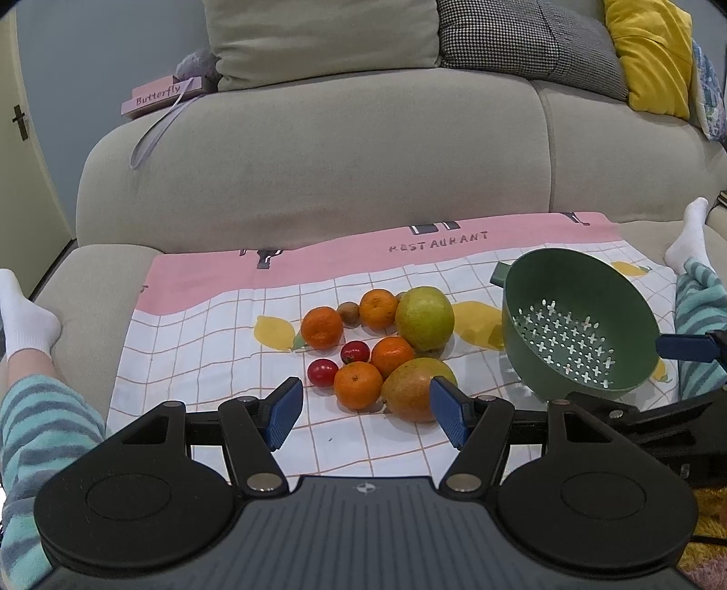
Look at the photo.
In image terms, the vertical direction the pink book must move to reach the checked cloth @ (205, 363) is down.
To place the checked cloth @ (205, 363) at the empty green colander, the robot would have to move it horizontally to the right in the image.
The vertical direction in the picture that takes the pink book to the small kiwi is down.
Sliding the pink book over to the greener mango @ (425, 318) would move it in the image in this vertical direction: down.
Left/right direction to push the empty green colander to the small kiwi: left.
